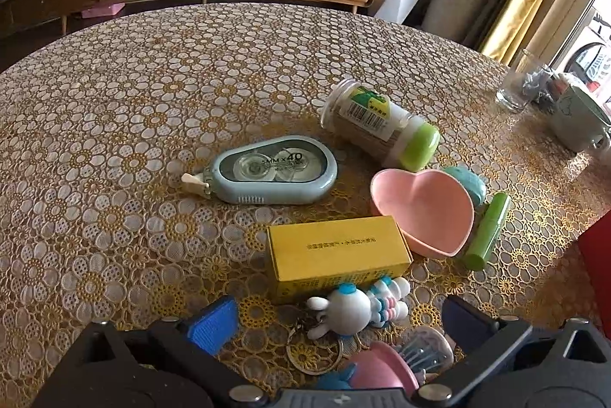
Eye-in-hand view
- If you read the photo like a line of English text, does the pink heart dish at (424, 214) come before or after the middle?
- After
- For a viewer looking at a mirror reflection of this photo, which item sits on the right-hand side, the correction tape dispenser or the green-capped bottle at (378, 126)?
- The correction tape dispenser
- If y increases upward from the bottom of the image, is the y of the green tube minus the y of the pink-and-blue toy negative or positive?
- Positive
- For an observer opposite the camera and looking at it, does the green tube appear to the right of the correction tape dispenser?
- No
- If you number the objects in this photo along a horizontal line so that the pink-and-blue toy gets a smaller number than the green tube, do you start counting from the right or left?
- Left
